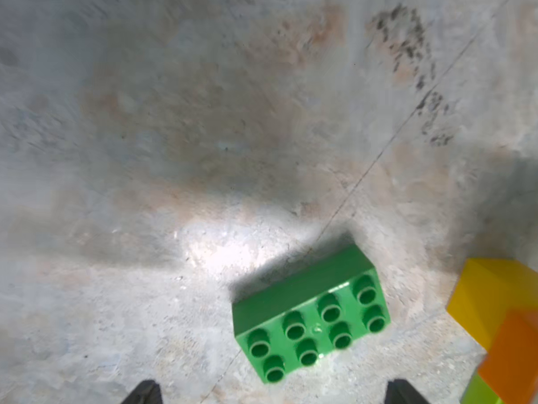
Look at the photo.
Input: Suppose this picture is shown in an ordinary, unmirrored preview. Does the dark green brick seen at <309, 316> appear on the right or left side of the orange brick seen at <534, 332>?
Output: Left.
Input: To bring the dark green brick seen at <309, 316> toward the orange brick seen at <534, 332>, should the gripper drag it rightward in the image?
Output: Yes.
